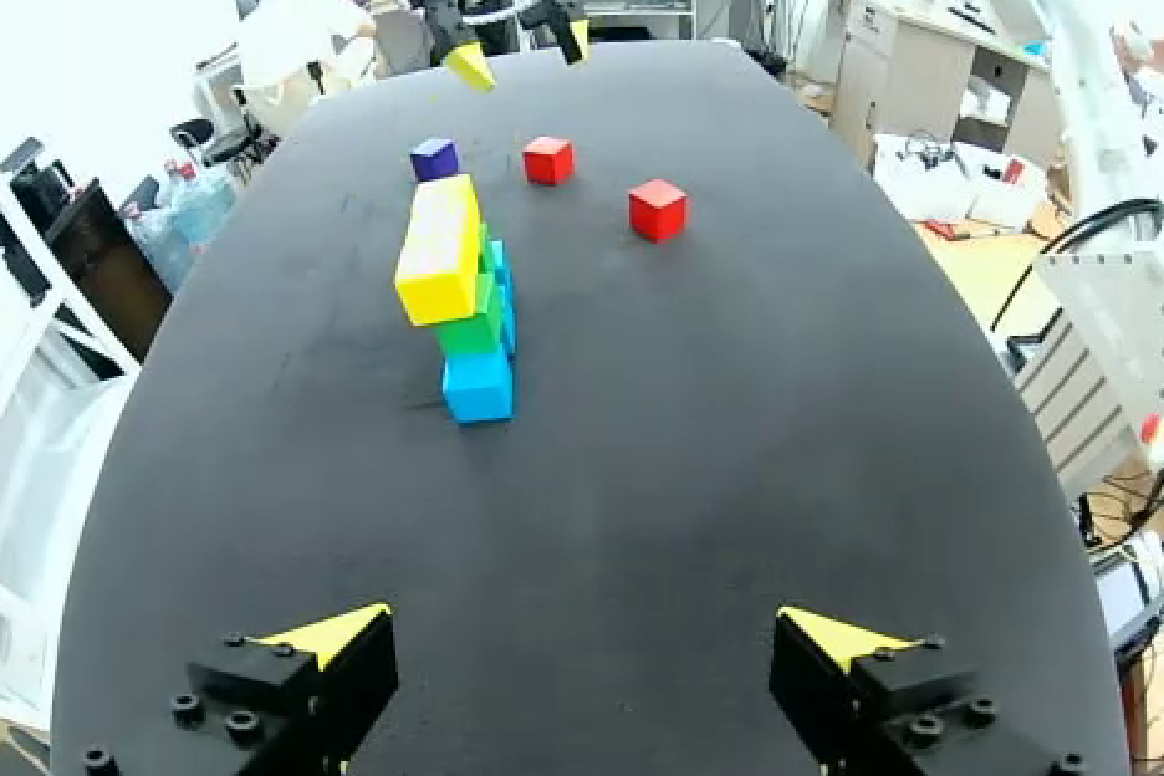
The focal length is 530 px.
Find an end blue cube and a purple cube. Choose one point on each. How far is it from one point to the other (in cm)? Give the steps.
End blue cube: at (476, 381), depth ≈ 26.1 cm
Purple cube: at (434, 157), depth ≈ 41.4 cm
Gap across the image ≈ 23.2 cm
Depth gap = 41.4 − 26.1 = 15.3 cm
Total distance = √(gap across the image² + depth gap²) = √(23.2² + 15.3²) = 27.8 cm
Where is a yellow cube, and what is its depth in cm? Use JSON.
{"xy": [438, 262], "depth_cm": 22.7}
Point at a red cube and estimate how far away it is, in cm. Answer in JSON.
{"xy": [660, 207], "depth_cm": 33.5}
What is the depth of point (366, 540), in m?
0.249
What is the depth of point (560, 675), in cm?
20.8
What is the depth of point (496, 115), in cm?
51.7
